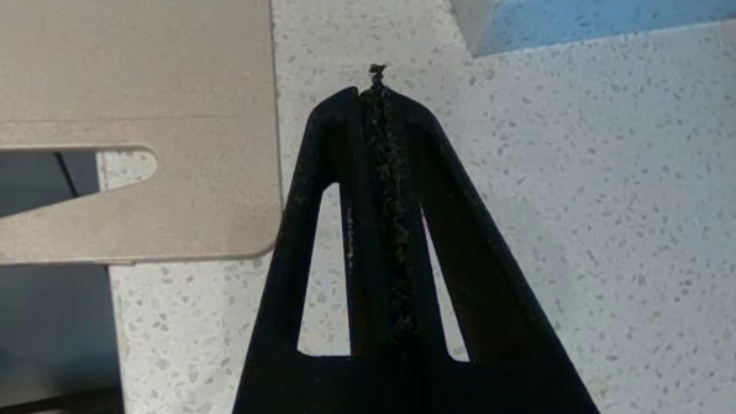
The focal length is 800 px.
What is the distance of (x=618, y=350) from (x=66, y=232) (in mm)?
218

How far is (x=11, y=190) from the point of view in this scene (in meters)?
0.31

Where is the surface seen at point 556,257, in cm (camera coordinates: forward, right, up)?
(33.3, 7.5, -2.0)

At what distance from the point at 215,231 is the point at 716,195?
0.21 metres

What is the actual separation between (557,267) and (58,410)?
39.72 inches

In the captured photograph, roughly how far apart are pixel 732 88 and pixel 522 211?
0.414ft

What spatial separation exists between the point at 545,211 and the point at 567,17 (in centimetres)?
8.9

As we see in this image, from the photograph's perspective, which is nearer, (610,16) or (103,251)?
(103,251)

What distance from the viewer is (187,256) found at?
0.30m

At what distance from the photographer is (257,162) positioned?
325mm

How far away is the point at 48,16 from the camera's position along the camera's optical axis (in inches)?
13.35

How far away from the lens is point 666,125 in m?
0.37

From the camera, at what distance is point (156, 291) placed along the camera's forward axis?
0.30m

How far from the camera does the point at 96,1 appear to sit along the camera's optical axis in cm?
34.5

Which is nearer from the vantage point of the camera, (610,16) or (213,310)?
(213,310)

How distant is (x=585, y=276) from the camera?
0.33 meters

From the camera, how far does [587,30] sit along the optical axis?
0.37m

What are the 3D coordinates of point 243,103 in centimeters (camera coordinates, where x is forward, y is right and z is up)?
(33.6, -5.4, 4.5)

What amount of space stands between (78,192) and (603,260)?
216 millimetres

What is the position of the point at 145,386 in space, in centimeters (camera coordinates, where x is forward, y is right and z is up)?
(28.8, -8.2, -6.5)
